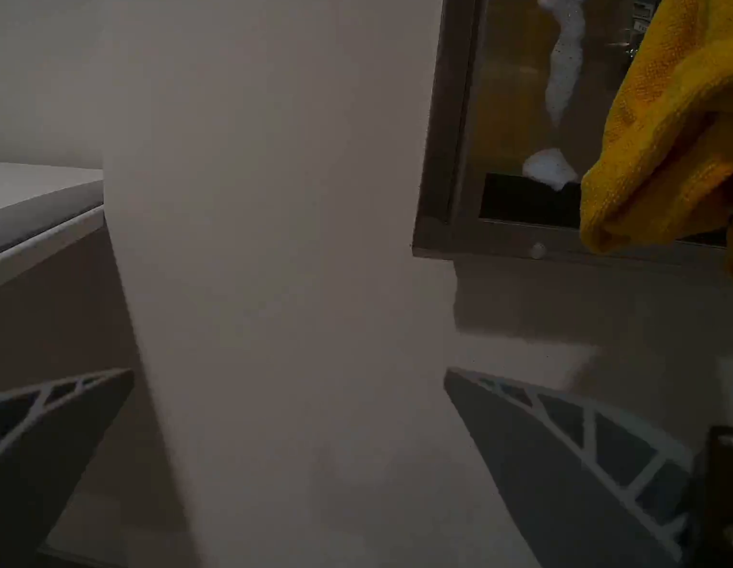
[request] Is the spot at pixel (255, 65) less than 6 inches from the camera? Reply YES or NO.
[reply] NO
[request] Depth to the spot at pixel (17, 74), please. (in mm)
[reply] Approximately 565 millimetres.
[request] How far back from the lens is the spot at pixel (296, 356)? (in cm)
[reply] Roughly 44.5 centimetres from the viewpoint.
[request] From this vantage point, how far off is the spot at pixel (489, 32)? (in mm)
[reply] Somewhere near 315 millimetres.
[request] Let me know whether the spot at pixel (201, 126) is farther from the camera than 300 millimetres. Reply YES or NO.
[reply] YES
